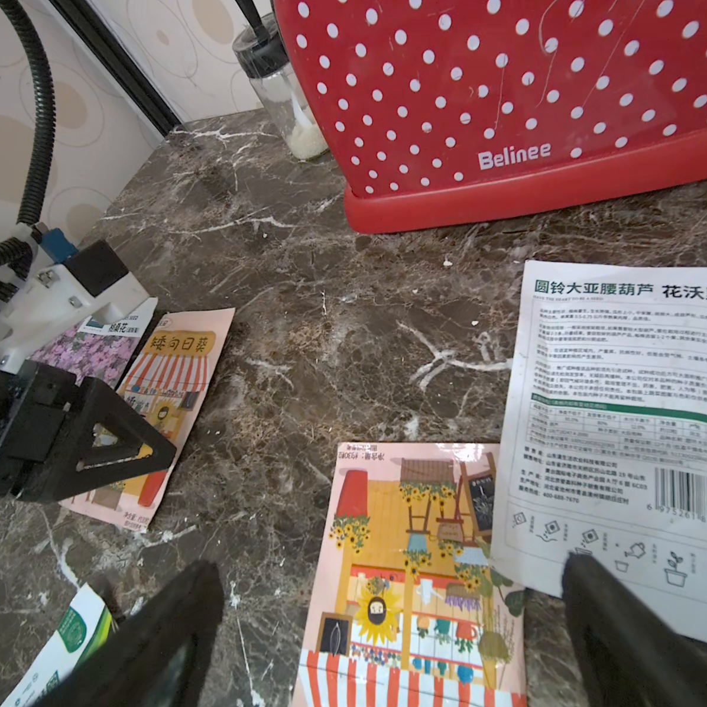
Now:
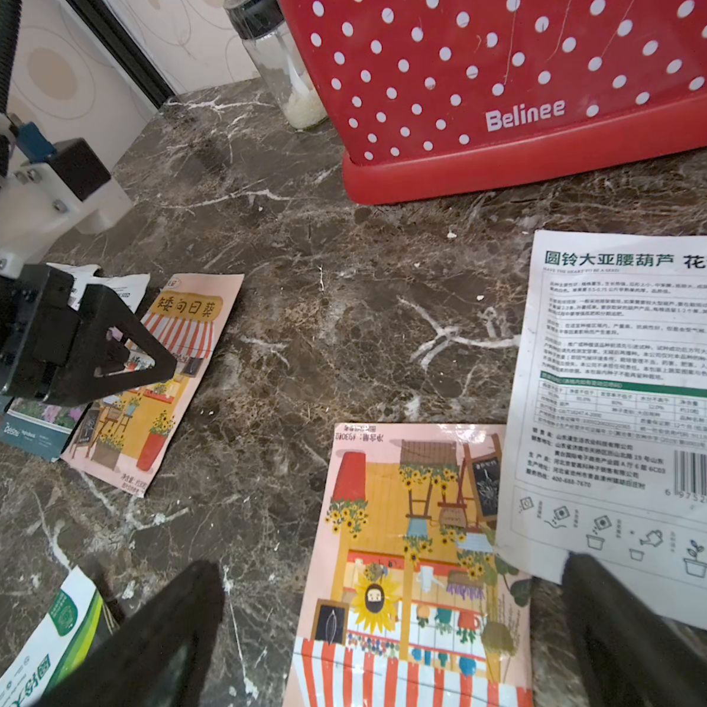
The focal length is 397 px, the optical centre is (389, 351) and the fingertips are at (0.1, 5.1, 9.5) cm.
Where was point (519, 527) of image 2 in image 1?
[512, 541]
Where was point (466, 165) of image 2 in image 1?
[460, 199]
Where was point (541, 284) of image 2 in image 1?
[532, 310]
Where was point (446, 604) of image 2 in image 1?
[444, 615]
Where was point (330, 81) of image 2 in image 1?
[334, 123]
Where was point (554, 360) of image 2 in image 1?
[544, 383]
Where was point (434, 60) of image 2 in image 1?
[430, 107]
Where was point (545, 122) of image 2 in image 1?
[533, 162]
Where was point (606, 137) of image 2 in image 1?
[589, 176]
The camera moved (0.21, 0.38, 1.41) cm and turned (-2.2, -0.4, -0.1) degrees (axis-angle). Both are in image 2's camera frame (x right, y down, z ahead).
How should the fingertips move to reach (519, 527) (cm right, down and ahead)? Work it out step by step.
Match in image 1: (512, 541)
Lens distortion: small
Corrected for the turn = (512, 541) rotated by (2.2, 0.4, 0.1) degrees = (513, 523)
Shift in x = 513 − 519 = -6 px, too small to triangulate
Depth ≈ 17.4 cm
Right of the camera ≈ 5.7 cm
Down from the camera ≈ 7.2 cm
Offset = (right, down, depth) − fingertips = (5.7, 7.2, 17.4) − (0.1, 5.1, 9.5) = (5.6, 2.1, 7.9) cm
Is that point where the fingertips would close? no
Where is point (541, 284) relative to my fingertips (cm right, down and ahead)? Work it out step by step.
Match in image 1: (532, 310)
Lens distortion: small, but non-square pixels can throw off triangulation
Depth ≈ 22.5 cm
Right of the camera ≈ 8.6 cm
Down from the camera ≈ -3.6 cm
Offset = (right, down, depth) − fingertips = (8.6, -3.6, 22.5) − (0.1, 5.1, 9.5) = (8.5, -8.7, 13.0) cm
Is that point where the fingertips would close? no
